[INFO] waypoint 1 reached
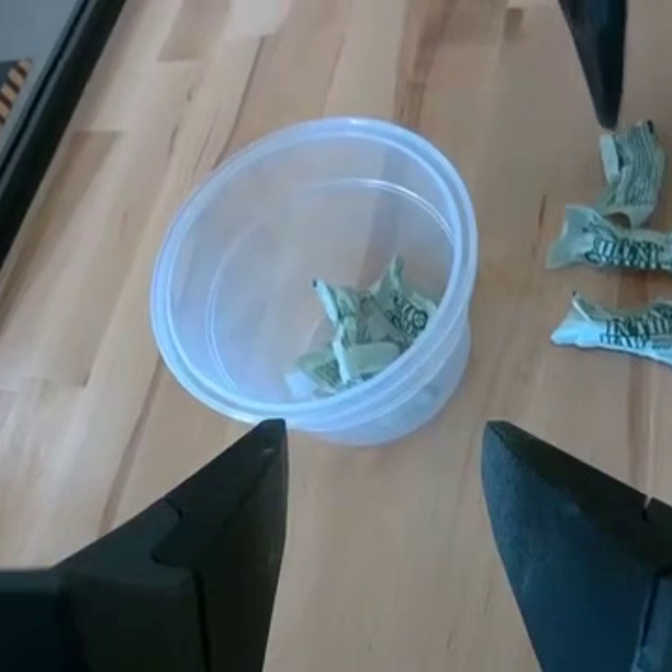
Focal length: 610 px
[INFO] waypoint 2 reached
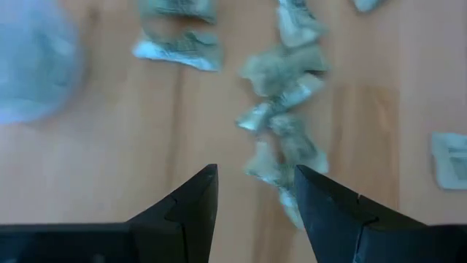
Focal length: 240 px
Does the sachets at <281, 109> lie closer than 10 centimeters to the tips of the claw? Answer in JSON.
{"answer": true}
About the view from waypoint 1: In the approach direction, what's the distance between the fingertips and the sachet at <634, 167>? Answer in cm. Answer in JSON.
{"answer_cm": 15.5}
